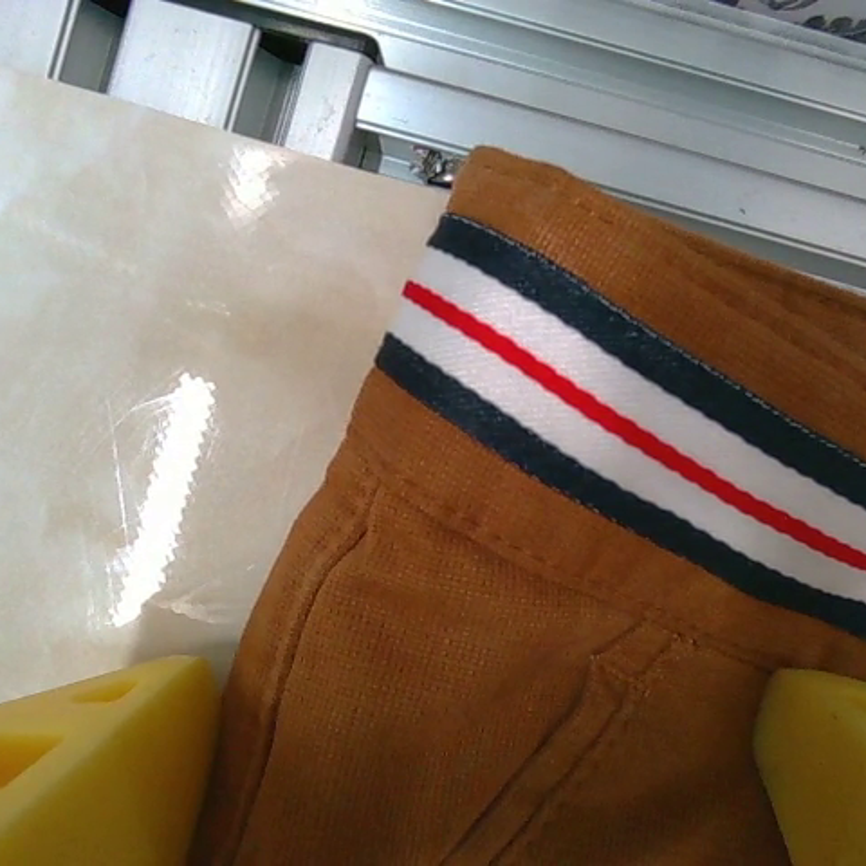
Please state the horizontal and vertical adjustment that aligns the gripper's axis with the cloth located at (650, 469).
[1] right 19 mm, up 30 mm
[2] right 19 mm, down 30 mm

[1]

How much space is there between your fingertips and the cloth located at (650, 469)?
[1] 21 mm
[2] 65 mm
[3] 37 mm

[3]

